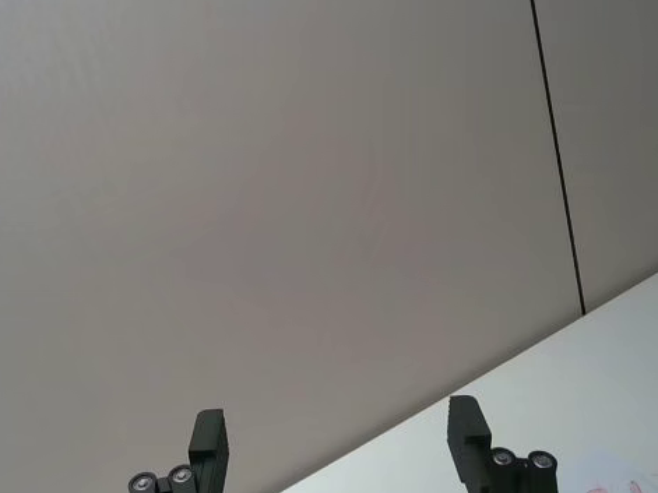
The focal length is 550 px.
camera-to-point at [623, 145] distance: 59.6cm
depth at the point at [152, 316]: 39.3cm
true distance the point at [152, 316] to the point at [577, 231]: 43.6cm
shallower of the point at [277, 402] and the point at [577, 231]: the point at [277, 402]
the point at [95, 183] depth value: 36.0cm
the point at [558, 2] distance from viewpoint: 52.2cm
